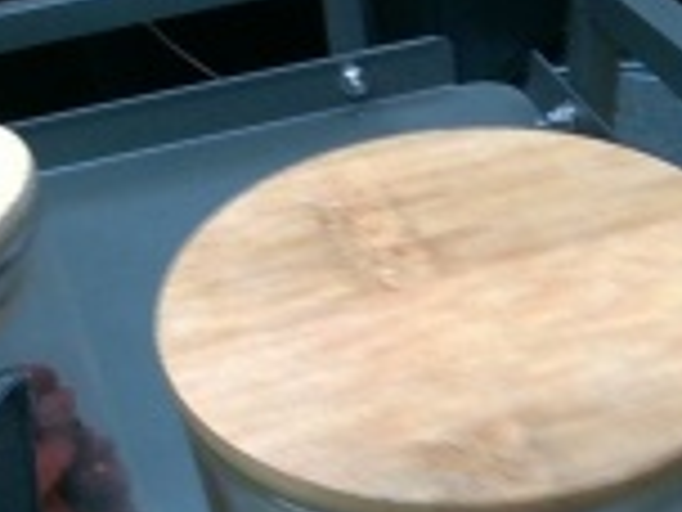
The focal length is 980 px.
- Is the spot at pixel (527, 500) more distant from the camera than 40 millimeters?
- yes
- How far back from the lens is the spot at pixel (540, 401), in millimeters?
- about 89 millimeters
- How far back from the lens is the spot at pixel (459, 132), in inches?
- about 5.3 inches
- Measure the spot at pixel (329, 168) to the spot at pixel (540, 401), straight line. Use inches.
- about 2.0 inches
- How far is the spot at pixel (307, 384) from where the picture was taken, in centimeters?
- about 9.5 centimeters
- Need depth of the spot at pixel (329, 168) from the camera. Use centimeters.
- about 13.0 centimeters
